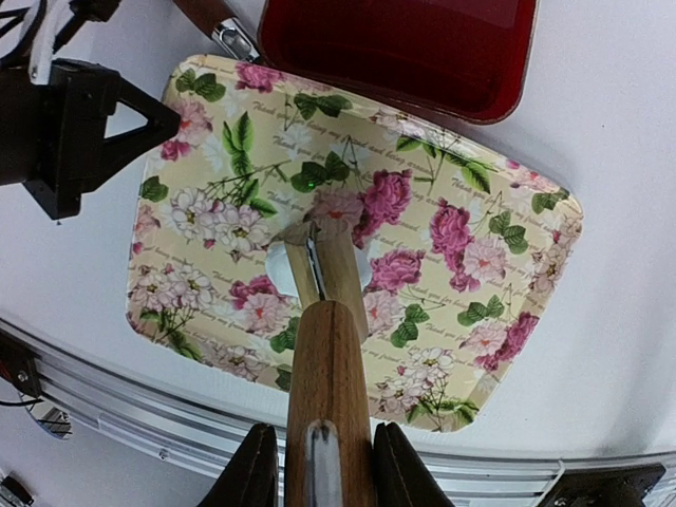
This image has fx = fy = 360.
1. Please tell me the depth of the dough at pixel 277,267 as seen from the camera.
That's 23.3 cm.
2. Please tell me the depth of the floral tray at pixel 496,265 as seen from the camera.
That's 23.9 cm.
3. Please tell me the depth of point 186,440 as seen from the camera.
That's 30.9 cm.
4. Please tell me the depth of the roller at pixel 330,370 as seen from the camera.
That's 10.4 cm.
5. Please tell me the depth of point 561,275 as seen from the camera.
That's 22.4 cm.
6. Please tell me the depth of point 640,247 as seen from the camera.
That's 22.6 cm.
